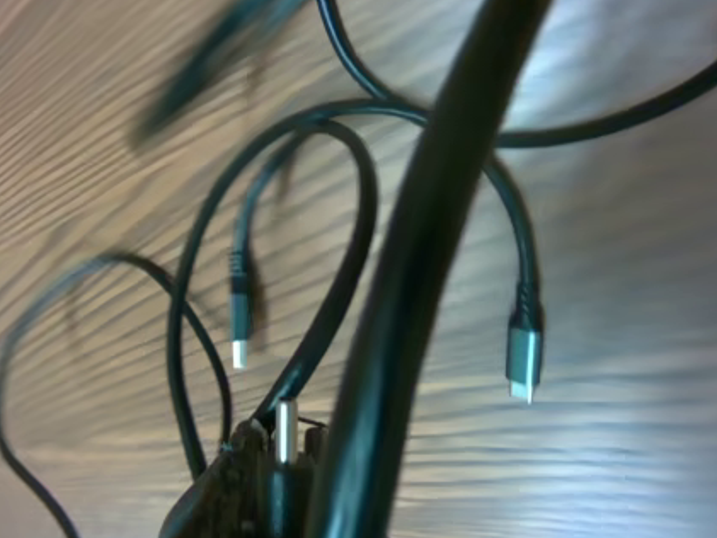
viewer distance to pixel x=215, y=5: 20.0 centimetres
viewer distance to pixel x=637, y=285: 17.9 centimetres
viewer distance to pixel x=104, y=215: 25.6 centimetres
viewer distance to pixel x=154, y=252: 25.1 centimetres
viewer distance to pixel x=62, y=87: 24.1 centimetres
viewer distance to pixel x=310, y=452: 8.2 centimetres
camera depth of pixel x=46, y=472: 35.1 centimetres
